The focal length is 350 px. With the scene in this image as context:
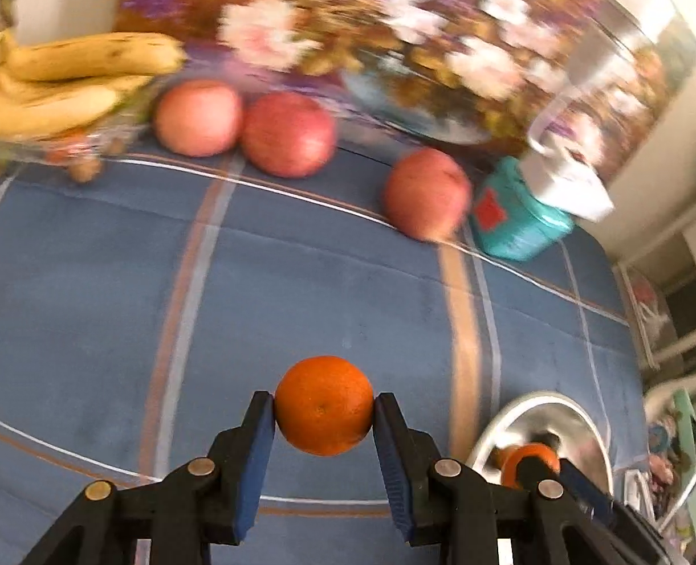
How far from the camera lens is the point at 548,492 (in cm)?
6.3

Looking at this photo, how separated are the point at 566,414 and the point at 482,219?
21.2 centimetres

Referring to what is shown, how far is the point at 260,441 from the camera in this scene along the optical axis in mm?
90

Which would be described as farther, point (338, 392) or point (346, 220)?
point (346, 220)

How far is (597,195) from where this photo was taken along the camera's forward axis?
0.937 ft

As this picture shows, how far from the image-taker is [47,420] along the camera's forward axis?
0.13 m

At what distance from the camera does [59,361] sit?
152 mm

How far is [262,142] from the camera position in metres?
0.26

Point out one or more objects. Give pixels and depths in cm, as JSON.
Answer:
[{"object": "bowl", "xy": [512, 414], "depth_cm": 22.2}, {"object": "teal box", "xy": [519, 218], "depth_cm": 30.4}, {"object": "orange", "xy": [324, 405], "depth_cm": 10.8}]

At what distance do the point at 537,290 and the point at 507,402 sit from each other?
156 millimetres

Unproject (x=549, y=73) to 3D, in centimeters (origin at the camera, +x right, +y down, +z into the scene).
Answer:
(20.5, -21.1, 26.2)

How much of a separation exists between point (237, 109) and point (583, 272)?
498 mm

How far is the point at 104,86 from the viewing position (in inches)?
7.20

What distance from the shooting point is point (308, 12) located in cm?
23.0

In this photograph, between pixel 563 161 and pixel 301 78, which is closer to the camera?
pixel 563 161

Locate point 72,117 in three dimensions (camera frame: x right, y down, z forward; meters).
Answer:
(-0.190, -0.124, 0.170)

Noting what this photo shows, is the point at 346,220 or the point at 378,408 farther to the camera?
the point at 346,220

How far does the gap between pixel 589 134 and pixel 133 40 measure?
448 millimetres
